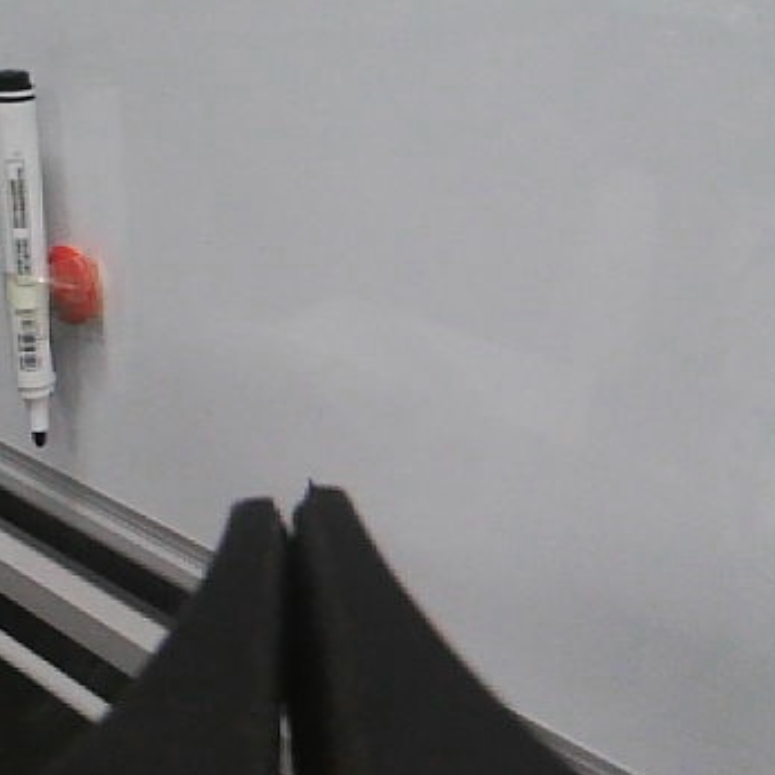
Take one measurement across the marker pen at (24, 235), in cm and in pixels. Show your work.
True size ≈ 13.7 cm
Edges: (9, 69), (44, 444)
Size in pixels = √((44 − 9)² + (444 − 69)²) = 377 px
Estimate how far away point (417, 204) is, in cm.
29.5
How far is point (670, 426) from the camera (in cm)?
26.5
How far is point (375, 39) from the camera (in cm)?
29.0
